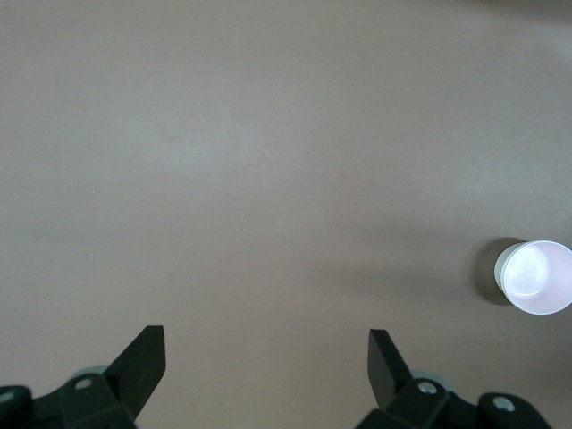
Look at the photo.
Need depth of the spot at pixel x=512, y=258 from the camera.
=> About 56.4 centimeters.
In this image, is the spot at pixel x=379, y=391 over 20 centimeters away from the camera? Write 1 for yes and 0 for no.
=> 0
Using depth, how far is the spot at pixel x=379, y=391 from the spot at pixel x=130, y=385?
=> About 9.1 centimeters.
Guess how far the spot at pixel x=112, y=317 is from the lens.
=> About 65.9 centimeters.
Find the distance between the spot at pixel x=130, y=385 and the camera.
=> About 12.1 centimeters.
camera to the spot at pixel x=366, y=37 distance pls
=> About 57.9 centimeters.
